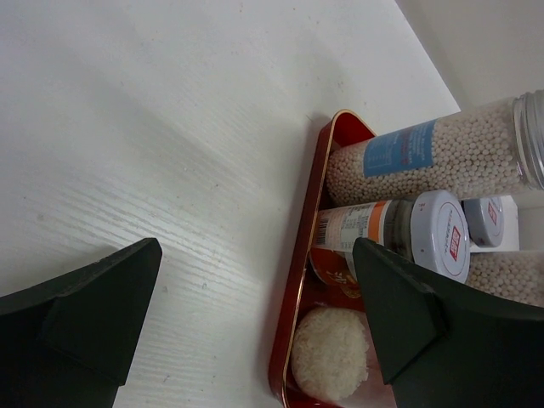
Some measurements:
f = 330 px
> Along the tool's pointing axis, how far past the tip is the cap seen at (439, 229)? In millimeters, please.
29 mm
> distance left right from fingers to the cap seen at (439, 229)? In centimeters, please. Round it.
right by 10 cm
